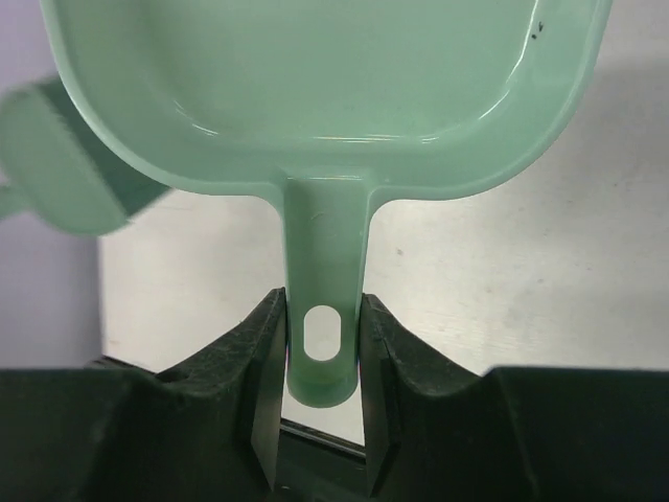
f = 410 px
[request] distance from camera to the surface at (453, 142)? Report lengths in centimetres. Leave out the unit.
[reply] 13.7
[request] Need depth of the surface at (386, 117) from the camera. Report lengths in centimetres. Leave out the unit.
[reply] 13.8
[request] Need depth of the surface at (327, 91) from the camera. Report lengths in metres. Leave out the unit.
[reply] 0.135
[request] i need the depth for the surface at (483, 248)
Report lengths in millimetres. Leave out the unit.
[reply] 376
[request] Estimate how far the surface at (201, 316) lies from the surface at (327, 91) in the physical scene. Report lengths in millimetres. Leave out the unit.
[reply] 496
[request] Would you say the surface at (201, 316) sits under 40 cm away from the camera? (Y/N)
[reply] N
